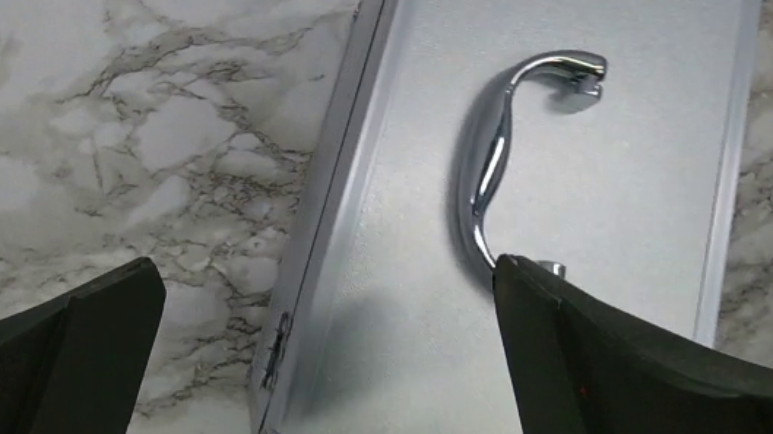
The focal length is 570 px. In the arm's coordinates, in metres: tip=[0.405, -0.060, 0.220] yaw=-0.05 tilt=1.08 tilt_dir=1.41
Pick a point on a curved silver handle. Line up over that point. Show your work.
Curved silver handle: at (580, 69)
Where the gripper would land: (304, 277)
Offset right in the image ≈ 0.099 m
Offset up in the image ≈ 0.075 m
Image right, in the arm's axes = (cos(yaw), sin(yaw)) = (cos(-0.05), sin(-0.05)) = (0.999, -0.050)
Image up, in the arm's axes = (-sin(yaw), cos(yaw)) = (0.050, 0.999)
Move = offset right × image right + offset up × image up = 0.099 × (0.999, -0.050) + 0.075 × (0.050, 0.999) = (0.103, 0.070) m
Goal = tip + move = (0.405, -0.060) + (0.103, 0.070) = (0.508, 0.010) m
Length of the move = √(0.103² + 0.070²) = 0.125 m
Lined up already (within 0.02 m)? 0.125 ≥ 0.02, so no
